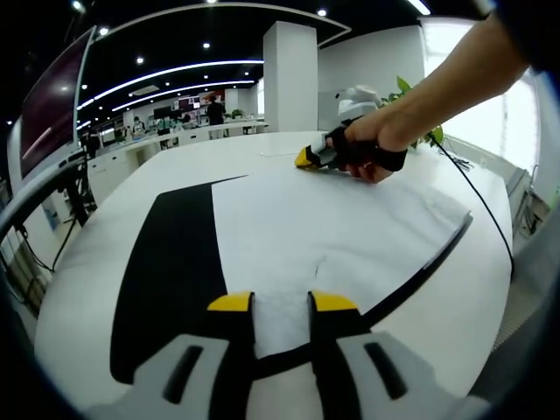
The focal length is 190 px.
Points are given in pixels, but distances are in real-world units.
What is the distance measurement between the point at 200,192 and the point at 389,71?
315.0 cm

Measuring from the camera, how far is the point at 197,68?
401.7cm

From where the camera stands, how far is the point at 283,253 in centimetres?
15.9

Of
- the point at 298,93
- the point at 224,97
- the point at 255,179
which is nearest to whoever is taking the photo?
the point at 255,179

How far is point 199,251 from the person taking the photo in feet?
0.540

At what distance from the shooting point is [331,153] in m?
0.293

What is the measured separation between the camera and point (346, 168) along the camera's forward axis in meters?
0.307

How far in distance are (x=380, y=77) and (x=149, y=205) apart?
3284 millimetres

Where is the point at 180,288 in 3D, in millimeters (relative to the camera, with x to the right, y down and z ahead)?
(-83, 64, 124)

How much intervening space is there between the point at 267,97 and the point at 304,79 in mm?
710

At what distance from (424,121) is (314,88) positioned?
10.145ft

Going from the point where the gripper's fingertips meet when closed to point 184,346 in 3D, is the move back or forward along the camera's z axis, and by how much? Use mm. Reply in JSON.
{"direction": "back", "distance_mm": 65}

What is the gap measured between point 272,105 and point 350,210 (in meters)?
2.930

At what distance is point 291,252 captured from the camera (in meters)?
0.159

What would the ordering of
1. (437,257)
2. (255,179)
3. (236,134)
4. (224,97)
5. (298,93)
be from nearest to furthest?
(437,257) → (255,179) → (298,93) → (236,134) → (224,97)

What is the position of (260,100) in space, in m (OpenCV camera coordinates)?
(-0.795, -3.986, 5.834)

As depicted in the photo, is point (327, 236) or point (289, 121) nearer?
point (327, 236)

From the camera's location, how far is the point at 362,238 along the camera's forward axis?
0.541 feet

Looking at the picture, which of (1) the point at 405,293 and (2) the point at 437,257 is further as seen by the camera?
(2) the point at 437,257

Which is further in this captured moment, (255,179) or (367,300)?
(255,179)

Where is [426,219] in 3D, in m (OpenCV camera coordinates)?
(0.184, 0.012, 0.182)

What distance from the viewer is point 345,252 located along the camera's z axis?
0.152 metres

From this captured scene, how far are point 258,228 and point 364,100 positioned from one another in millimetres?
267

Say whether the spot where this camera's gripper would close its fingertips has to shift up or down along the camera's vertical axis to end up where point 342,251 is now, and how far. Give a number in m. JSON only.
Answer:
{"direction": "up", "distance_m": 0.022}

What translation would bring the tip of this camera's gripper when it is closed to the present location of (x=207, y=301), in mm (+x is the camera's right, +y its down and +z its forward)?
(-58, 9, 1)

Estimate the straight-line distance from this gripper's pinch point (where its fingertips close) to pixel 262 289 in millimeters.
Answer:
21

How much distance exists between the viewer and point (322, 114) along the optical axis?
334.4 cm
